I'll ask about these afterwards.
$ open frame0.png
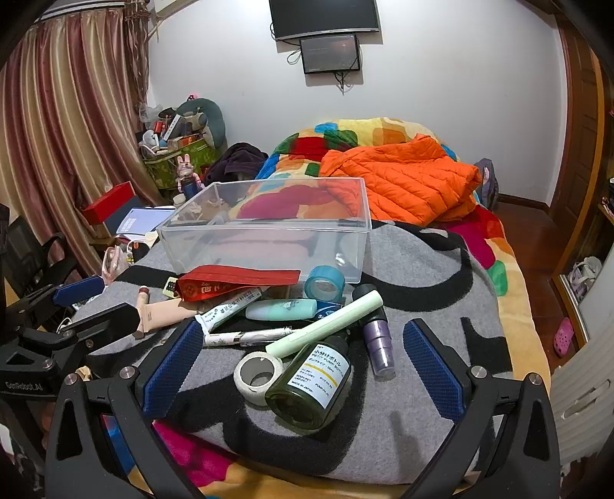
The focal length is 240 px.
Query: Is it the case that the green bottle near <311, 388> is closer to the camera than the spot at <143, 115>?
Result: Yes
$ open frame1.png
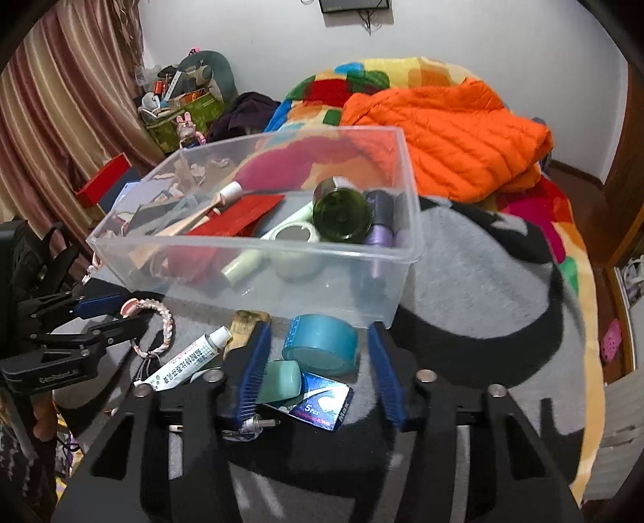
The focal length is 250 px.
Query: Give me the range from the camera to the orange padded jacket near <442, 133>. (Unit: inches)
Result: About 14 inches
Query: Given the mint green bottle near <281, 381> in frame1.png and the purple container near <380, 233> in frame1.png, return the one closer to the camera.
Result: The mint green bottle
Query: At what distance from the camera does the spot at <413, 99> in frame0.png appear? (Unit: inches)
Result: About 51 inches
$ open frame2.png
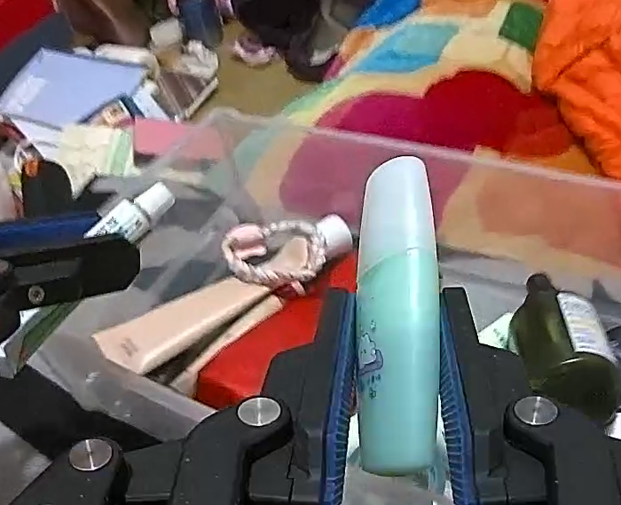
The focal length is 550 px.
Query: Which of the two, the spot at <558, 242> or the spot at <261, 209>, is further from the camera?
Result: The spot at <261, 209>
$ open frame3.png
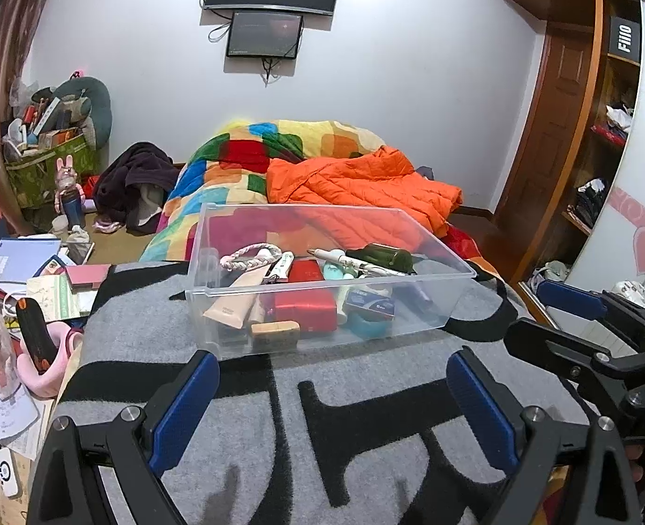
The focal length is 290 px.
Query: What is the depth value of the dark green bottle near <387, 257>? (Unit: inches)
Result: About 12 inches
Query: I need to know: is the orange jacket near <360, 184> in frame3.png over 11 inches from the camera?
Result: Yes
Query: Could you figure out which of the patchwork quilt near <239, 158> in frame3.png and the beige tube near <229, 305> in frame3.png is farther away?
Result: The patchwork quilt
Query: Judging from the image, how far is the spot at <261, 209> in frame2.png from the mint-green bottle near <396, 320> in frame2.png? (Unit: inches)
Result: About 9 inches
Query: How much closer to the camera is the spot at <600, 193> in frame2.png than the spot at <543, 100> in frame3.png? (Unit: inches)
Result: 51 inches
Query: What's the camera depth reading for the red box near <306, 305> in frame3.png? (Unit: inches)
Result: About 8 inches
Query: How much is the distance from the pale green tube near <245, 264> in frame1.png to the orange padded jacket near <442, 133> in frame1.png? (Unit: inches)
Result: About 17 inches
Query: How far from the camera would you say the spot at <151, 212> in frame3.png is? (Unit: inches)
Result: About 33 inches
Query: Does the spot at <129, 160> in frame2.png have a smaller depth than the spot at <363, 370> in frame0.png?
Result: No
